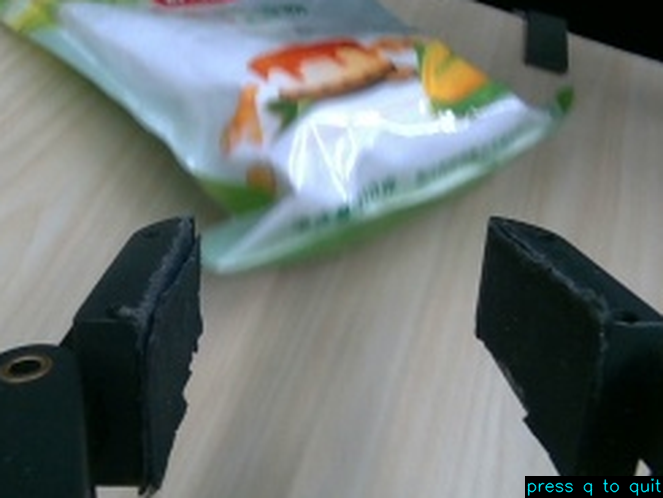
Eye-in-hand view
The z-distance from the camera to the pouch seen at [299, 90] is 16 cm.
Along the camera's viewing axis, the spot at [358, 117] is 16 cm out.
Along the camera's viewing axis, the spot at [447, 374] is 18 cm out.
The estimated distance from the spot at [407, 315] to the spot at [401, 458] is 5 cm.
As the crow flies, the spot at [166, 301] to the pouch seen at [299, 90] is 10 cm.
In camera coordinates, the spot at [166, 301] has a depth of 8 cm.
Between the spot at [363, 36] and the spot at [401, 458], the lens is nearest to the spot at [401, 458].
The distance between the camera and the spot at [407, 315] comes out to 19 cm.
